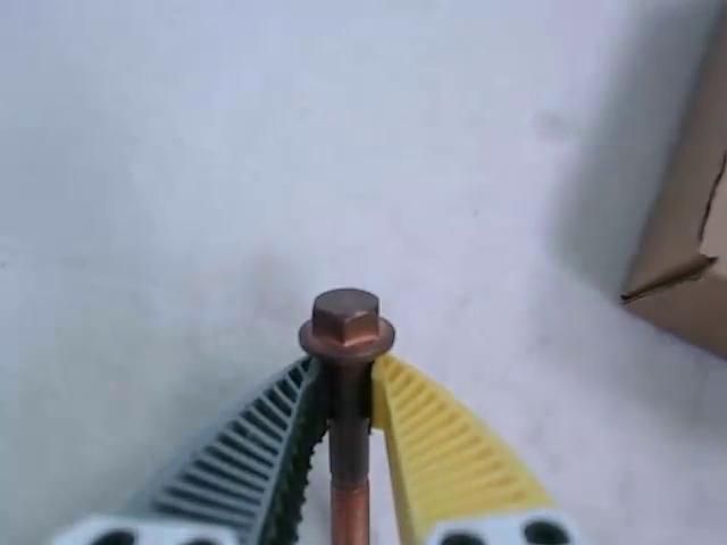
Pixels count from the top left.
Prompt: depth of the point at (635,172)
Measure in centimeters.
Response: approx. 21 cm

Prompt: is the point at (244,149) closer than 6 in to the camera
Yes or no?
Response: no

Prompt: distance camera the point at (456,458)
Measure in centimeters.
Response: approx. 9 cm

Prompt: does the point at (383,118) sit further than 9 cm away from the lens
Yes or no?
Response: yes

